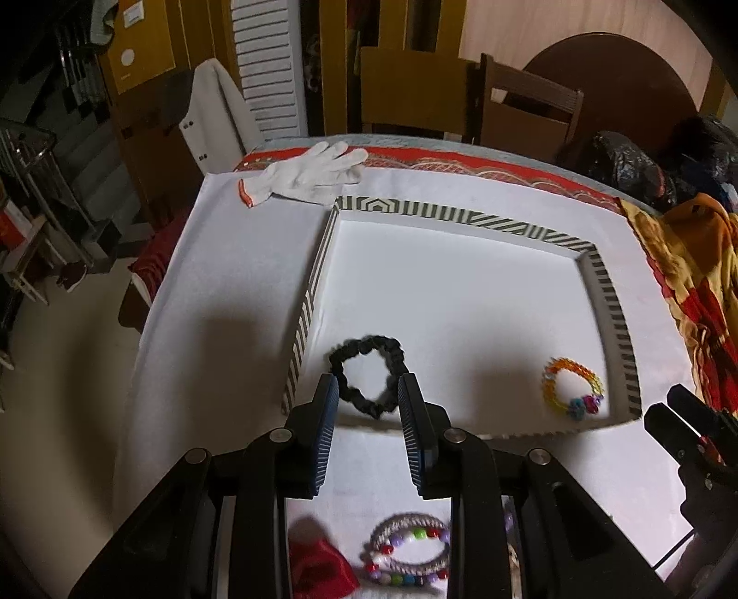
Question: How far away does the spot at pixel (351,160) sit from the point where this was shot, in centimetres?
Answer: 38.2 centimeters

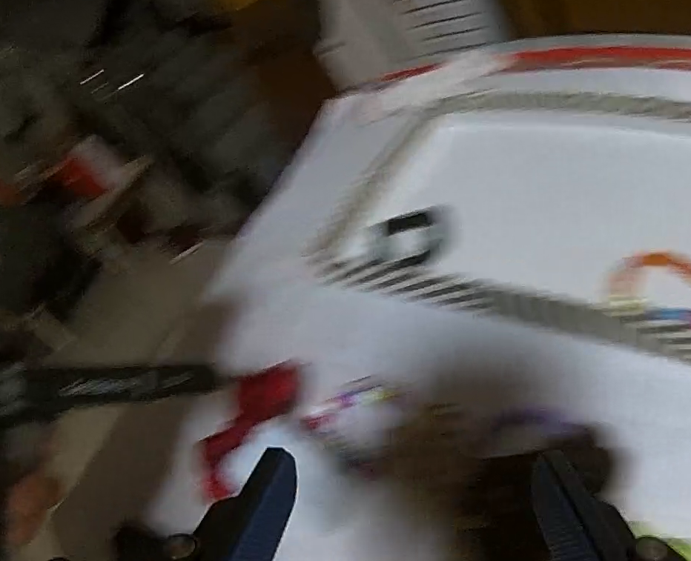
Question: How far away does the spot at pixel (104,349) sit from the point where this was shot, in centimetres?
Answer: 233.1 centimeters

